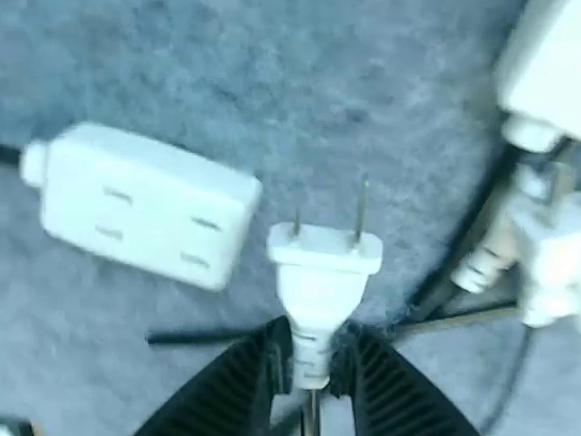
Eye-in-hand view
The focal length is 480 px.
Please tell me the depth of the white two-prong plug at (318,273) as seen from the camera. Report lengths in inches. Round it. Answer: 4
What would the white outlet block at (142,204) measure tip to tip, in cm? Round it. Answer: 6
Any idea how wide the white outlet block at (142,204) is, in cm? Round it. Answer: 3
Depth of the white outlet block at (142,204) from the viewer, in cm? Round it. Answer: 12
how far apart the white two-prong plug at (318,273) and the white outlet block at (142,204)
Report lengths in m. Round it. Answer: 0.05
